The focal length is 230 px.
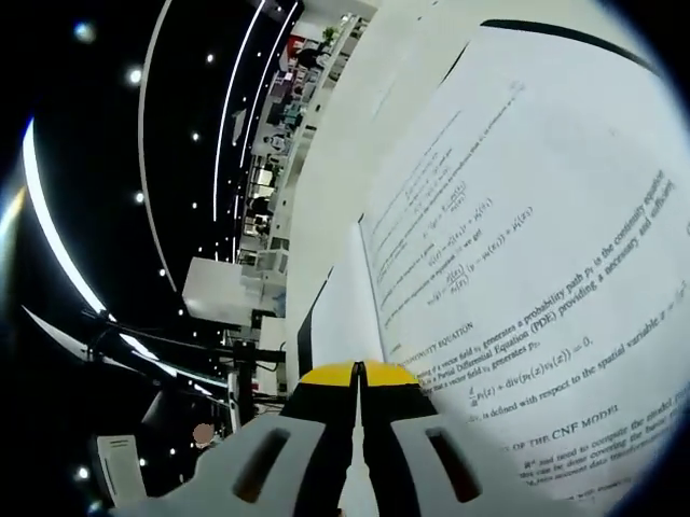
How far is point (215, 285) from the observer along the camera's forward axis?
12.562 feet

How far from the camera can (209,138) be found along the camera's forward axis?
345.4cm

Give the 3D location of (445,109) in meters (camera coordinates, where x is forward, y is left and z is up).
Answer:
(0.094, -0.049, 0.082)

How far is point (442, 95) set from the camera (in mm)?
97

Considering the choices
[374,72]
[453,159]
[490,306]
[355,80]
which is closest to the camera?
[490,306]

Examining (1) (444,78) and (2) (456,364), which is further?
(1) (444,78)

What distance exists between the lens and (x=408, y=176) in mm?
121

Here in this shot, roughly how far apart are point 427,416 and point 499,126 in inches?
4.27

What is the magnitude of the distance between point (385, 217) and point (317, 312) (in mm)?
186

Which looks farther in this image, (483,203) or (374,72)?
(374,72)

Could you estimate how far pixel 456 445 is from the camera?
0.146 ft

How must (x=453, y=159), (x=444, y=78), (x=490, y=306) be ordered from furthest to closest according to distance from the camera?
(x=444, y=78) > (x=453, y=159) > (x=490, y=306)

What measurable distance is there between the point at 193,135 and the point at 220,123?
3.176 ft

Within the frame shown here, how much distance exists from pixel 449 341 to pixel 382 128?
0.201 metres

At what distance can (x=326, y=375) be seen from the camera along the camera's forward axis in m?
0.092

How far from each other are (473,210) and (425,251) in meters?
0.031

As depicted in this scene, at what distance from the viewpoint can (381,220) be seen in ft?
0.474

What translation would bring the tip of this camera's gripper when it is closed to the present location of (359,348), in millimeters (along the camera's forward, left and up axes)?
(25, 0, 2)

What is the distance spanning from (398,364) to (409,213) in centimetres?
7.8

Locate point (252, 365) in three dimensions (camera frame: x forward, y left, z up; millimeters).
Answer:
(514, 267, -270)

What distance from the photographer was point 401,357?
4.10 inches

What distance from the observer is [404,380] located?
8.8cm

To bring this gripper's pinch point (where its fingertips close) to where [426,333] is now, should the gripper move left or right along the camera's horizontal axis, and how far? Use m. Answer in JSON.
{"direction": "right", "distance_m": 0.027}

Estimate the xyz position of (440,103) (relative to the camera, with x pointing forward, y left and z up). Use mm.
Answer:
(99, -49, 90)

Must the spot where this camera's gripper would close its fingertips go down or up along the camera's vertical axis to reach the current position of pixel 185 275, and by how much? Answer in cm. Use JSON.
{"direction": "down", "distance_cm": 19.6}

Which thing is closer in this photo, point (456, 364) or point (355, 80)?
point (456, 364)

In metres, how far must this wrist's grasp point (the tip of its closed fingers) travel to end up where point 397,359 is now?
0.029
